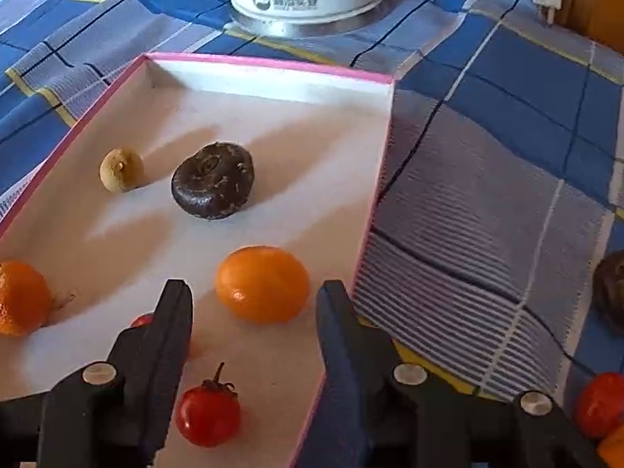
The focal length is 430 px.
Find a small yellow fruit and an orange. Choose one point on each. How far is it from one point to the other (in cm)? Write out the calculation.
Small yellow fruit: pixel (122, 169), depth: about 24.2 cm
Orange: pixel (263, 283), depth: about 17.4 cm
Offset in the image plane: about 9.3 cm
Depth offset = 24.2 - 17.4 = 6.8 cm
Total distance = sqrt(offset in the image plane^2 + depth offset^2) = sqrt(9.3^2 + 6.8^2) = 11.5 cm
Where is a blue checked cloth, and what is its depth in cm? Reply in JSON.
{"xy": [537, 153], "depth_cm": 23.6}
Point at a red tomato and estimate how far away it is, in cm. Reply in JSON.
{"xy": [209, 414], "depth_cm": 14.6}
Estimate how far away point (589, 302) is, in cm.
17.1
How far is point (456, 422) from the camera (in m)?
0.061
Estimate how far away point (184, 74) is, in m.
0.313
